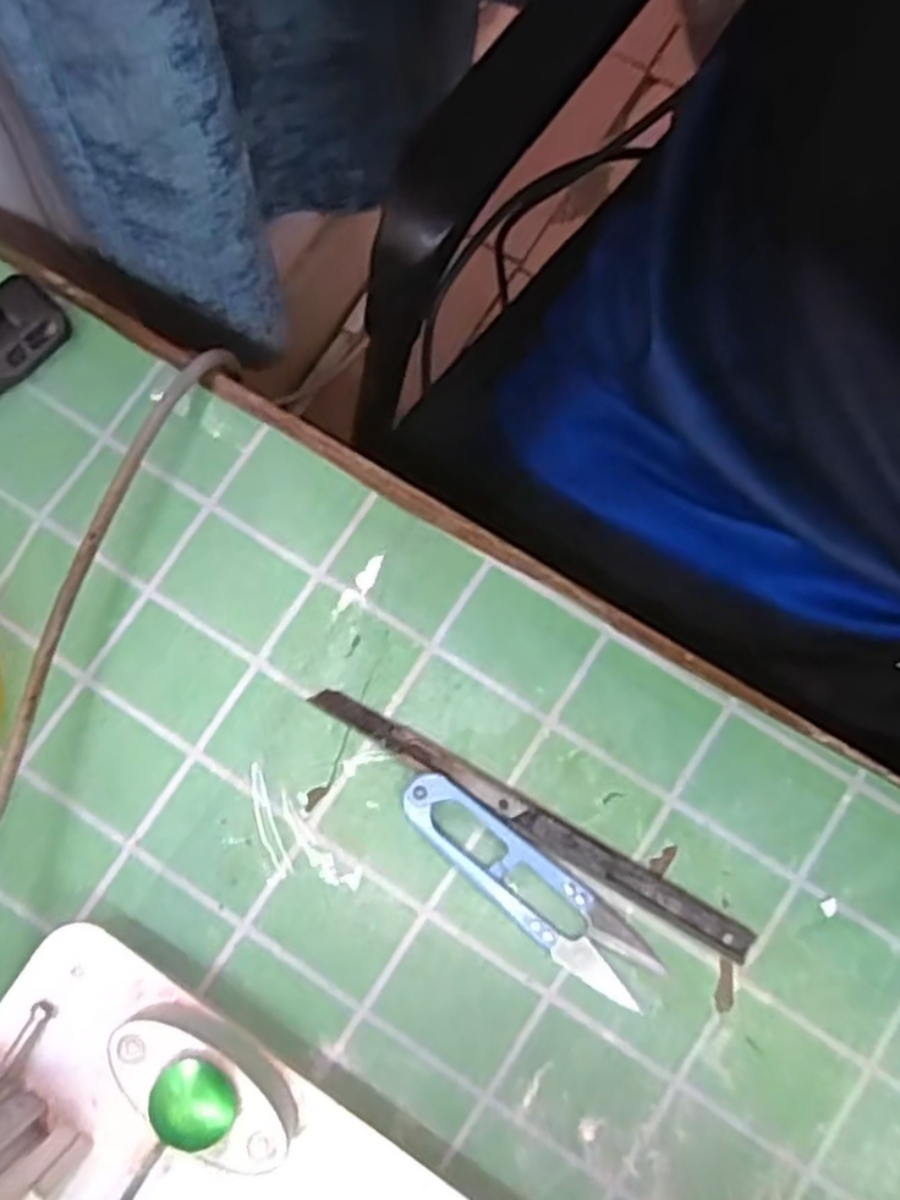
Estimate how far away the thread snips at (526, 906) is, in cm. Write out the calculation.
Endpoints: (401, 800), (641, 1006)
Actual size ≈ 10.5 cm
Apparent size = √((641 − 401)² + (1006 − 800)²) = 316 px
Focal length ≈ 880 px
Distance from the camera = focal length × actual size / apparent size = 880 × 10.5 / 316 = 29.2 cm
